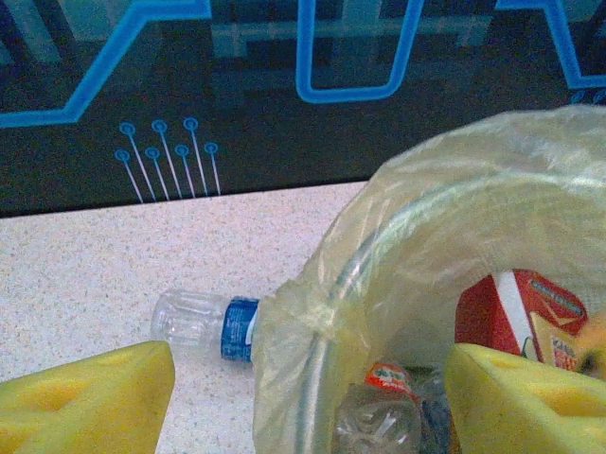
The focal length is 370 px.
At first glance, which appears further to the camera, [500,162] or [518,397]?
[500,162]

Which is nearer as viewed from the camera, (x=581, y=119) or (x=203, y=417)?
(x=581, y=119)

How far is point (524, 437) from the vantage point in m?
0.061

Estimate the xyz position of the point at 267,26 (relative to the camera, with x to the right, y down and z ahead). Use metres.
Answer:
(-0.036, -0.203, 0.371)

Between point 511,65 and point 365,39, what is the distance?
0.203 meters

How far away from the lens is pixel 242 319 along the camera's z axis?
364mm

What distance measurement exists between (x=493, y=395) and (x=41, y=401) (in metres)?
0.086

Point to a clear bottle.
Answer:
[204, 326]

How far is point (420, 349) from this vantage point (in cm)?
31.0

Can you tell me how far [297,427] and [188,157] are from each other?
430mm

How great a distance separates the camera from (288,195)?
547mm

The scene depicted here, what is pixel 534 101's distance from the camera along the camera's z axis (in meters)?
0.512

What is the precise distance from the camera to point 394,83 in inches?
17.71

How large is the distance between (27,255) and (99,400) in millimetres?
509

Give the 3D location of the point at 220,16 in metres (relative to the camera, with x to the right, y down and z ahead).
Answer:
(-0.081, -0.205, 0.356)

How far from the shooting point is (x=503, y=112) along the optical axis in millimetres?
517

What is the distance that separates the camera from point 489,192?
7.29 inches

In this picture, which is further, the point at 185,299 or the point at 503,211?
the point at 185,299
